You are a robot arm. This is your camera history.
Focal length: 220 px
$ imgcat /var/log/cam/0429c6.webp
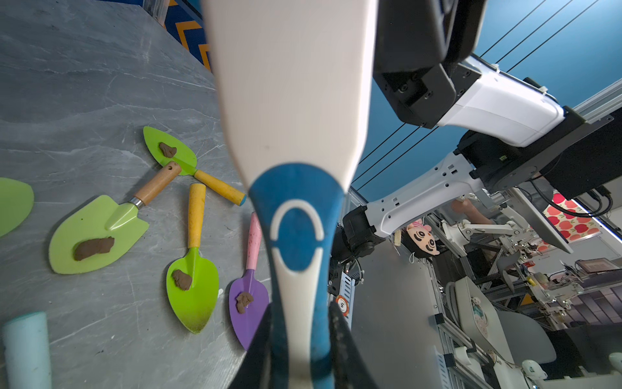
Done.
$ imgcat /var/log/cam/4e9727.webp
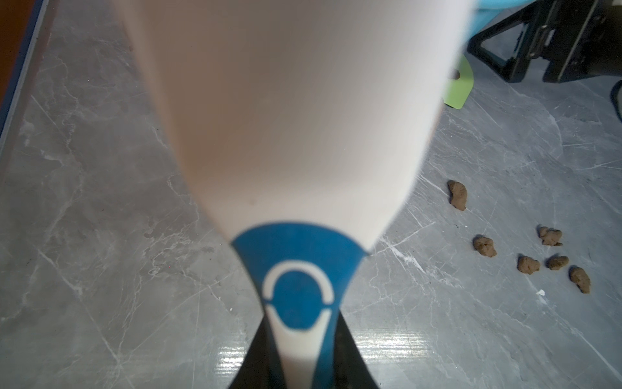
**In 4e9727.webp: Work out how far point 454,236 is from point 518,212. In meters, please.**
0.111 m or so.

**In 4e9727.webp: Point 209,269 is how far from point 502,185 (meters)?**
It comes to 0.399 m.

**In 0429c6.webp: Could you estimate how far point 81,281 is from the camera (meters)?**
About 0.250 m.

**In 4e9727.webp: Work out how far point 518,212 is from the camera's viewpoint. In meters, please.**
It's about 0.304 m away.

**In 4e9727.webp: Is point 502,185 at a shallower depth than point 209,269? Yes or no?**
no

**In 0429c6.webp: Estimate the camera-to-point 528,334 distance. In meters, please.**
Approximately 1.070 m.

